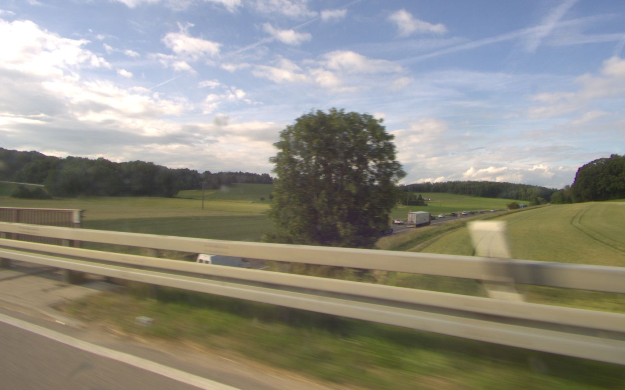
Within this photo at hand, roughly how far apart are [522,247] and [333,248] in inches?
1463

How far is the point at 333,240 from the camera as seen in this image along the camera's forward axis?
2398 centimetres

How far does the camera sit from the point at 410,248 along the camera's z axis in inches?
2170

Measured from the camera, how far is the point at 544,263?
36.8 m

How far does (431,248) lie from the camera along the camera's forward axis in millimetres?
51943

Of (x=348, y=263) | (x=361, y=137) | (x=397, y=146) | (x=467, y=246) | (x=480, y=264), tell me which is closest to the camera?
(x=348, y=263)

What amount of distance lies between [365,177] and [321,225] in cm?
447

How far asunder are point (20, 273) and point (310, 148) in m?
19.7

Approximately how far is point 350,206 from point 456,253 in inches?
1063

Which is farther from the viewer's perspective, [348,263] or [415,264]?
[415,264]

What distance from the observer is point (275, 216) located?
2347 centimetres

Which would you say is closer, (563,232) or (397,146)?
(397,146)

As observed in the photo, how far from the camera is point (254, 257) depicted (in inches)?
1800

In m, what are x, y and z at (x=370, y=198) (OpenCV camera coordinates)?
(3.92, 0.22, 24.10)

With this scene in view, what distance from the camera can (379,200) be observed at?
78.9 feet

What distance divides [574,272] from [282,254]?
26379 millimetres

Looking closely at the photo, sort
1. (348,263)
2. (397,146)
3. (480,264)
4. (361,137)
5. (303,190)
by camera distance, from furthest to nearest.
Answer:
(480,264), (303,190), (397,146), (361,137), (348,263)

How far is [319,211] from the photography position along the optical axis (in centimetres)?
2501

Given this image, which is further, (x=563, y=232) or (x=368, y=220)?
(x=563, y=232)

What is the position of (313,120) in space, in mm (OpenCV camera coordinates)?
(45, -4759, 23525)

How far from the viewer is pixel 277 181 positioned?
2675 cm

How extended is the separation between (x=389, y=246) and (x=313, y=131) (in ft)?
99.5

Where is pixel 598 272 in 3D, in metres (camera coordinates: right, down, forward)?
(24.67, 6.44, 31.07)
